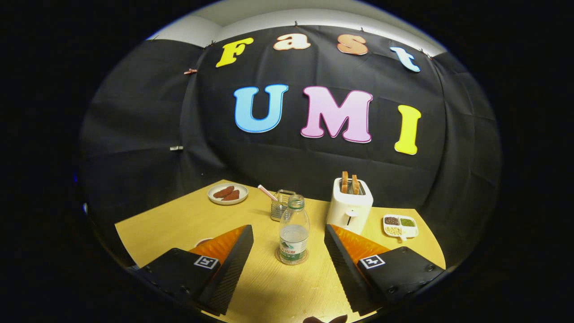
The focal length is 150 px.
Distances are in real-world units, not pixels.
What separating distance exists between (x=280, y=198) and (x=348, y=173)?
388 millimetres

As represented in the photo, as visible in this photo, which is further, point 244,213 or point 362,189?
point 244,213

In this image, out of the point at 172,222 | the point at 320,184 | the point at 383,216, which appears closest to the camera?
the point at 172,222

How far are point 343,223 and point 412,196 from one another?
0.64 meters

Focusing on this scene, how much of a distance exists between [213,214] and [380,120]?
893mm

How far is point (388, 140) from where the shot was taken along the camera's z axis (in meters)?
0.62

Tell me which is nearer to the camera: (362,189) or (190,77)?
(362,189)

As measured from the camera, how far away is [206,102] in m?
0.80

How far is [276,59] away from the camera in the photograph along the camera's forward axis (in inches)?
25.00

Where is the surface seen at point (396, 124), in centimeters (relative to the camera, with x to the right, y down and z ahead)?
(54.7, -25.9, 59.2)

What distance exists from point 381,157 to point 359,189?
0.32 metres

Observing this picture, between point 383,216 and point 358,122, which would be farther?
point 358,122

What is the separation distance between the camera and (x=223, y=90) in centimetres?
75.3

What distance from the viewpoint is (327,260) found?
0.28m

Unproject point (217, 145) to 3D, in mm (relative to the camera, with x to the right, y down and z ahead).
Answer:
(-479, -164, 851)

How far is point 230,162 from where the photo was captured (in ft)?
2.82

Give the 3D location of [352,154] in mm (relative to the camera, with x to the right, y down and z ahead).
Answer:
(296, -72, 676)

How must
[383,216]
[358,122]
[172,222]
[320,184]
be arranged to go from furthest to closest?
[320,184] > [358,122] > [383,216] > [172,222]

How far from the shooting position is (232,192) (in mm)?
648

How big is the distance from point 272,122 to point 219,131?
1.193 feet

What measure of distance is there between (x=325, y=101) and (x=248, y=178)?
65.3cm

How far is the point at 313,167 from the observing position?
0.73 m

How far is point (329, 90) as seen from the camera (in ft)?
2.06
